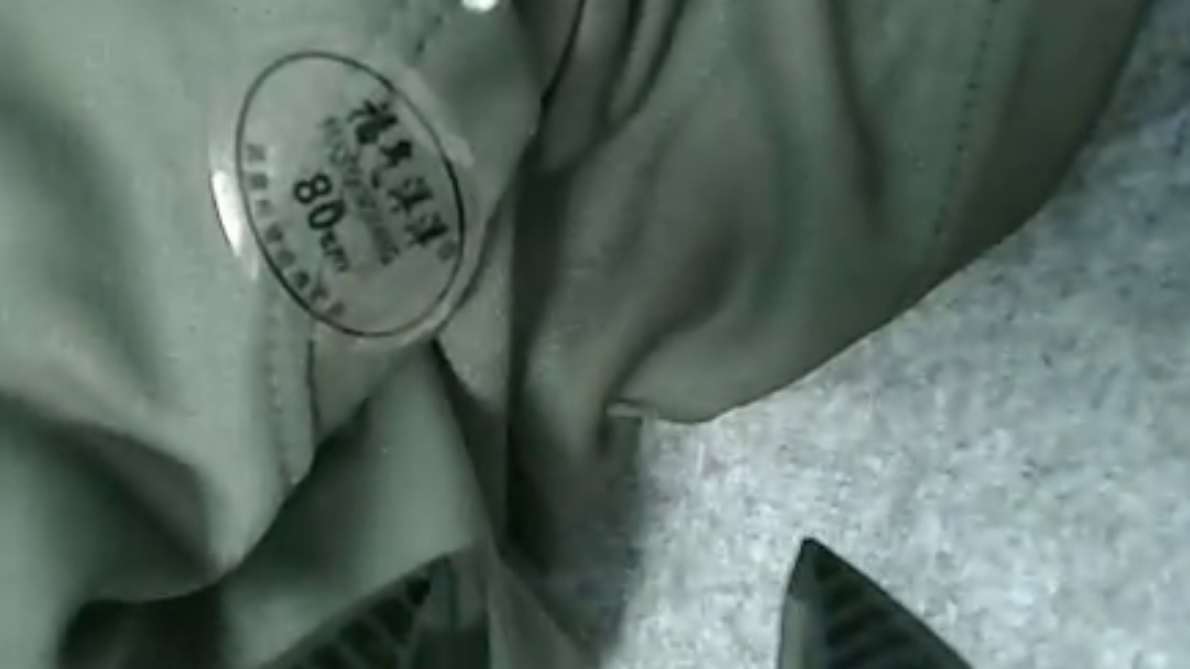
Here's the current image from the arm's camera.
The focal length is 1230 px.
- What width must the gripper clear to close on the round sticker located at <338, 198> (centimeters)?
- I'd say 2.1 centimeters.
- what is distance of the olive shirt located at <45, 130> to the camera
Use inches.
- 4.8 inches from the camera.
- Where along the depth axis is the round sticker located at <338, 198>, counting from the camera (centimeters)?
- It's 12.7 centimeters away.
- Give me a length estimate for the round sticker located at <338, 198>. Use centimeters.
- I'd put the round sticker located at <338, 198> at 3.4 centimeters.
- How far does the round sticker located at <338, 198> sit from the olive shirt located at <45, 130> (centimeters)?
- I'd say 2.9 centimeters.
